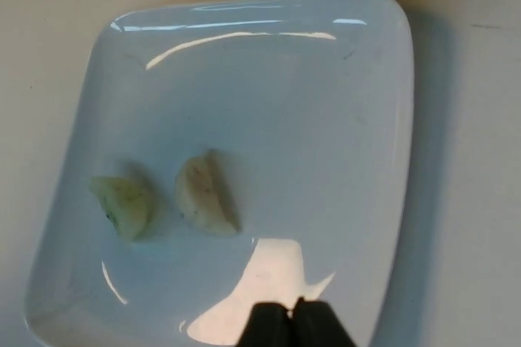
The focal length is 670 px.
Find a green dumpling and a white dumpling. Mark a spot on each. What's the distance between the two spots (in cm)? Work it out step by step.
Green dumpling: at (123, 205), depth ≈ 41.1 cm
White dumpling: at (204, 194), depth ≈ 39.2 cm
Gap across the image ≈ 5.2 cm
Depth gap = 41.1 − 39.2 = 1.9 cm
Straight-line distance = √(gap across the image² + depth gap²) = √(5.2² + 1.9²) = 5.5 cm
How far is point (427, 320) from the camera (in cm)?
33.3
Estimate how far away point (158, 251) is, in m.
0.42
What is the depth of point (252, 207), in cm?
39.4
